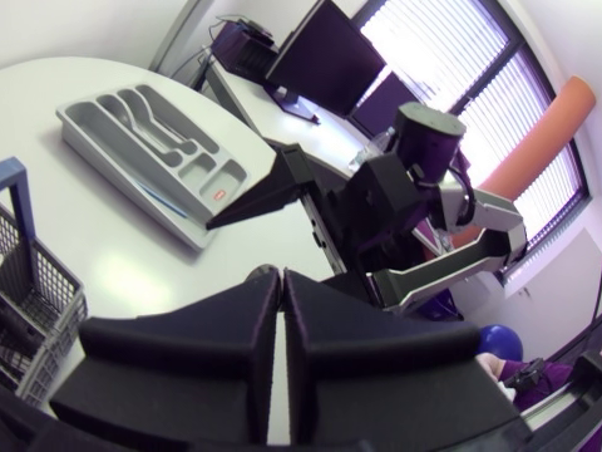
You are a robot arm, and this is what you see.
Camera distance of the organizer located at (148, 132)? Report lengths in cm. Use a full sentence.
The range from the camera to the organizer located at (148, 132) is 52.9 cm.
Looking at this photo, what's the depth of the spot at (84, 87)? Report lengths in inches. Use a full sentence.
The distance from the camera to the spot at (84, 87) is 18.1 in.
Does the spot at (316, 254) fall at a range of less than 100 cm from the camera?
yes
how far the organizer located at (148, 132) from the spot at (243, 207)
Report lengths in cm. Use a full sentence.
Going straight from the organizer located at (148, 132) to the spot at (243, 207) covers 47.0 cm.
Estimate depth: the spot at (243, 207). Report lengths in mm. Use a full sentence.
Looking through the camera, the spot at (243, 207) is about 208 mm away.
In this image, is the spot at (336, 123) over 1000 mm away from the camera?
yes
